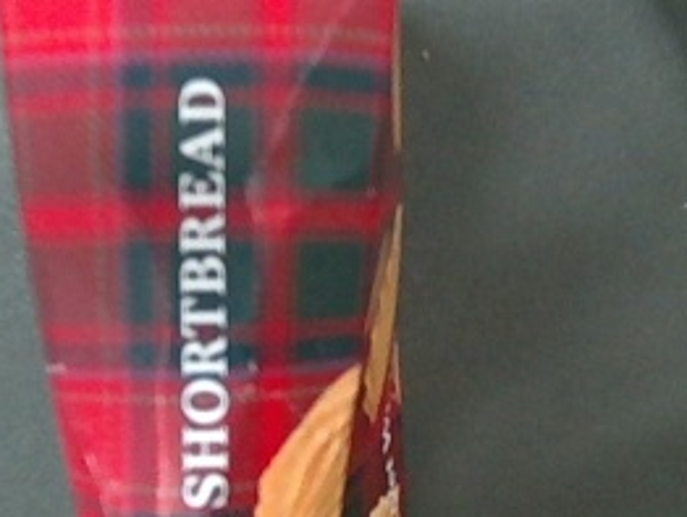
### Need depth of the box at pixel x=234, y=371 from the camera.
9.5 centimeters

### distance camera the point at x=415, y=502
20.3 centimeters

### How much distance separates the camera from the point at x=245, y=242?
9.4 centimeters

